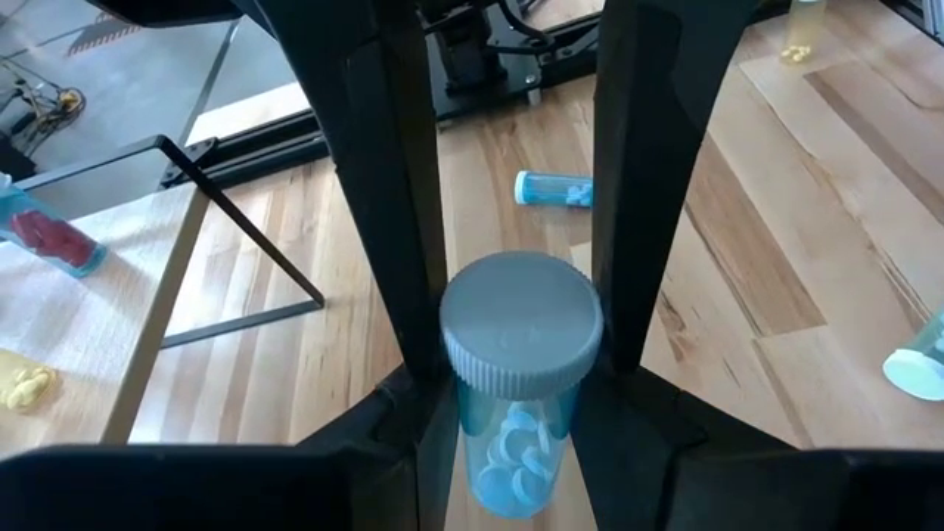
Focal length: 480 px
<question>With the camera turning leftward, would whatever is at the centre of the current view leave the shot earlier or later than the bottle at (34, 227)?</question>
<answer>earlier</answer>
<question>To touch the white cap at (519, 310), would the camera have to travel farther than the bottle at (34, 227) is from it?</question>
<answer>no</answer>
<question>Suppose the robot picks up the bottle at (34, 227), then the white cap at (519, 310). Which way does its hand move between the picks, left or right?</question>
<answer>right</answer>
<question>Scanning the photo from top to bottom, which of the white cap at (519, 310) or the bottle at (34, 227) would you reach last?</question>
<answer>the white cap</answer>
